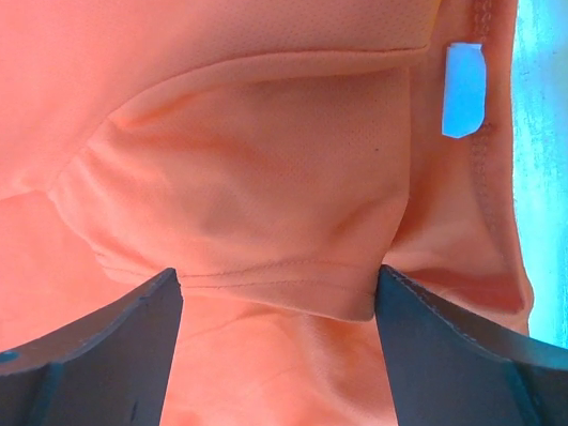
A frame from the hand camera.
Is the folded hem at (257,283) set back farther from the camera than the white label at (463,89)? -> Yes
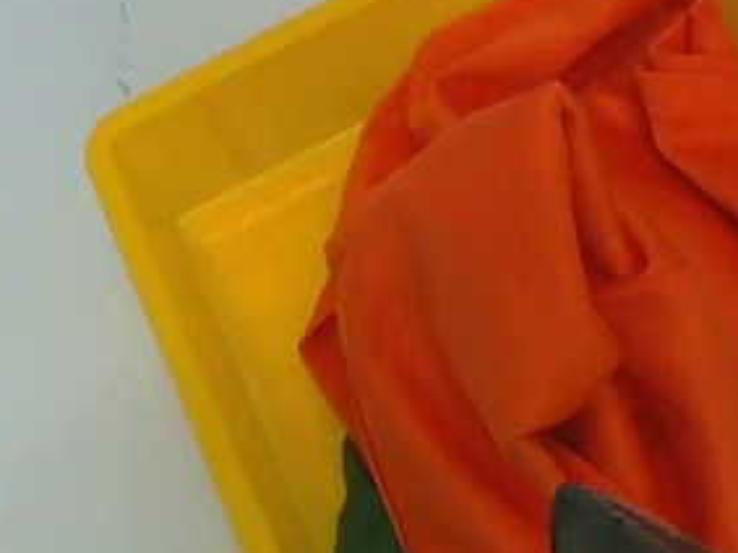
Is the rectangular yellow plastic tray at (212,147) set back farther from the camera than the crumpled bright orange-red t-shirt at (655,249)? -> Yes
